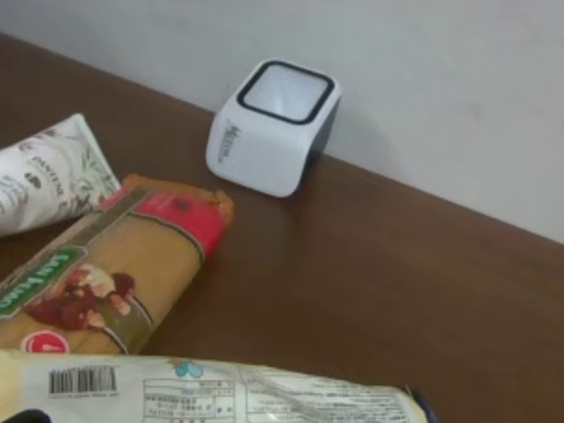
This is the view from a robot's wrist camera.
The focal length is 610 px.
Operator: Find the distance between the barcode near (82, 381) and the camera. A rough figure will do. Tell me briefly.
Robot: About 26cm from the camera.
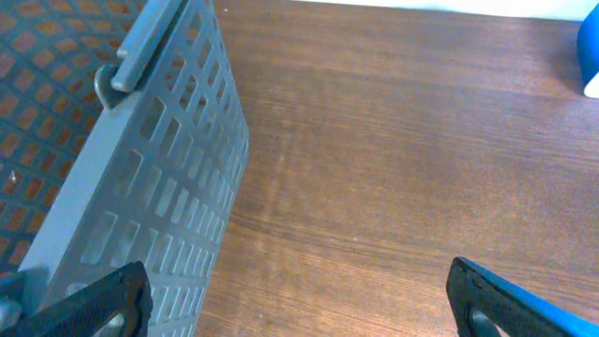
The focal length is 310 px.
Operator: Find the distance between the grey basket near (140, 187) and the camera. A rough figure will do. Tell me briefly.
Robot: About 18cm from the camera.
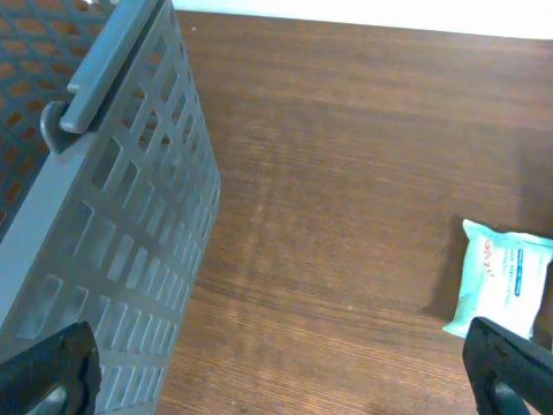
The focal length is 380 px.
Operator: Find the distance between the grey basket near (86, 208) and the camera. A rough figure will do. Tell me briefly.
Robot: About 18cm from the camera.
